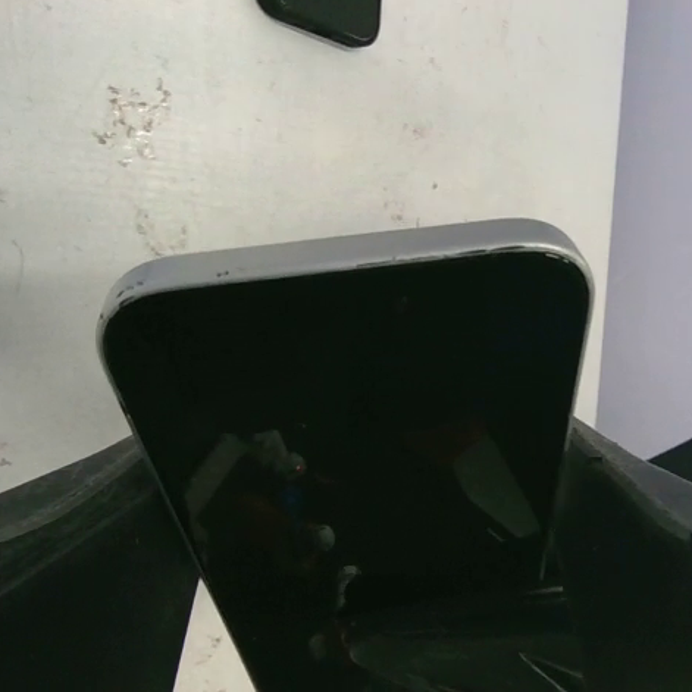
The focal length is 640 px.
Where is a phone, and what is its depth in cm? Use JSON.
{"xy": [344, 372], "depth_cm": 9.4}
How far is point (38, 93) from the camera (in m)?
0.22
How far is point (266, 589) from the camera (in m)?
0.12
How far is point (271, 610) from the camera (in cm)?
12.8
